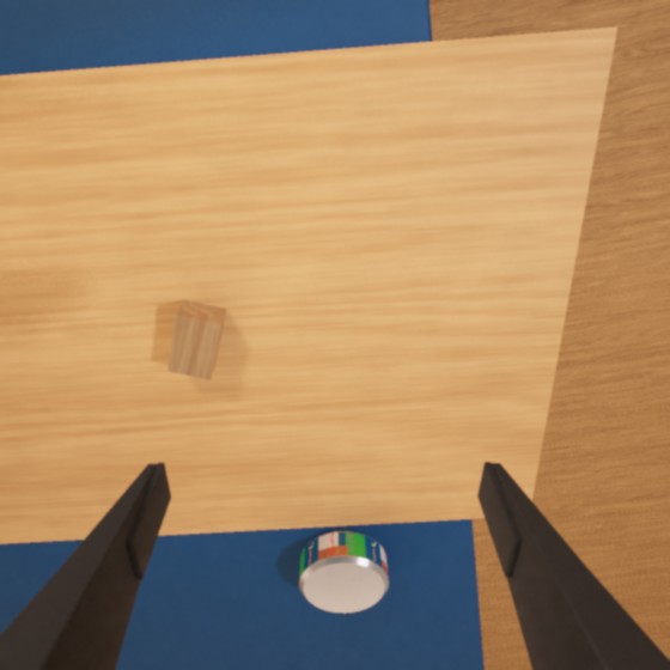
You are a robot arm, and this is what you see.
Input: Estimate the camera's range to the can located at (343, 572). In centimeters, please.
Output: About 46.4 centimeters
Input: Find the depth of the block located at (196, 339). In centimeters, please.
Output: About 35.2 centimeters
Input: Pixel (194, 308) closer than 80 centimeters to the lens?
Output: Yes
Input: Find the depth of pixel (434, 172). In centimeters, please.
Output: About 31.9 centimeters
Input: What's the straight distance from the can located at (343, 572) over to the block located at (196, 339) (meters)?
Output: About 0.265 meters
